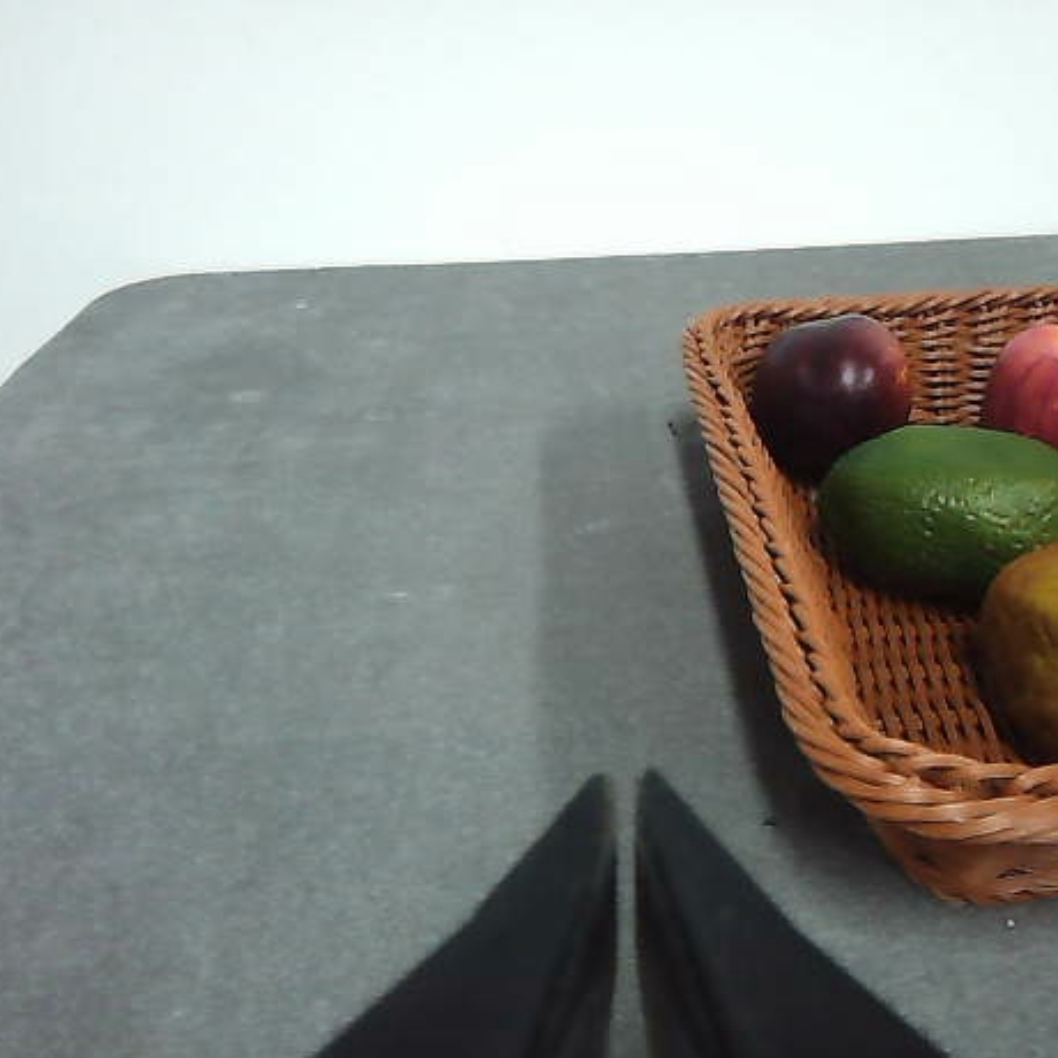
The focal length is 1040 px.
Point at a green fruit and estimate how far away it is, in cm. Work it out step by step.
Position in the image: (928, 507)
Edge pixels: (849, 560), (1050, 448)
Apparent size = sqrt((1050 - 849)**2 + (560 - 448)**2) = 230 px
True size ~ 6.9 cm
Depth = focal length * true size / apparent size = 1040 * 6.9 / 230 = 31.2 cm
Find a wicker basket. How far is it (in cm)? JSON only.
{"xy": [928, 718], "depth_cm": 29.6}
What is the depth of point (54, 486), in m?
0.439
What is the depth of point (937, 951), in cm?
24.3
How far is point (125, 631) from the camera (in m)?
0.354
